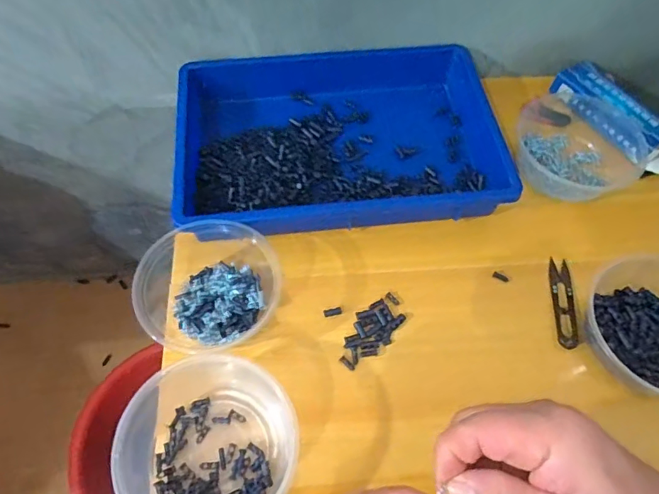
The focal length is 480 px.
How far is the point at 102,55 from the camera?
59.0 centimetres

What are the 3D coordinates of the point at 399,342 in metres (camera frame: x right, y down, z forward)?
(0.070, 0.096, 0.486)

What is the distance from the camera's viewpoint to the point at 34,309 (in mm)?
1023

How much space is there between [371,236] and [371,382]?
0.161m

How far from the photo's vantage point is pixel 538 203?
573 millimetres

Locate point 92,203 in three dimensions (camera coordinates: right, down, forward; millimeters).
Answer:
(-420, -76, 848)

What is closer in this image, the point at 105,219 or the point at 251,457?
the point at 251,457

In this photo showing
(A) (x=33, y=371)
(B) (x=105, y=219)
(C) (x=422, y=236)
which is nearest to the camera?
(C) (x=422, y=236)

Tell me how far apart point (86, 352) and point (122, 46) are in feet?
2.238

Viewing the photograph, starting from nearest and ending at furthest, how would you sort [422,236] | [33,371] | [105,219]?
1. [422,236]
2. [105,219]
3. [33,371]

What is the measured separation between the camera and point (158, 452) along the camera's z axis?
42.5 cm

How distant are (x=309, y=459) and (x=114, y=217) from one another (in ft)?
2.069

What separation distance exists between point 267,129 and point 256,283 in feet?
0.682

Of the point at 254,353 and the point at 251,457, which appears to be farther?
the point at 254,353

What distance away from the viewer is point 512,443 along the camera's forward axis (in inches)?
9.58

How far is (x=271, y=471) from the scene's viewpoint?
1.374 ft

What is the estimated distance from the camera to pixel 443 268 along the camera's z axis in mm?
525

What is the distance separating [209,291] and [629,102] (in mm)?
549

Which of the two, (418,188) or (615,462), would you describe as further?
(418,188)

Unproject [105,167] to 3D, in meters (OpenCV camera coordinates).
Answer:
(-0.356, -0.127, 0.763)

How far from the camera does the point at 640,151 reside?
0.571 metres

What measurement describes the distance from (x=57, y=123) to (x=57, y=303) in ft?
1.659

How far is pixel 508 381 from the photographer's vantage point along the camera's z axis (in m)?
0.463
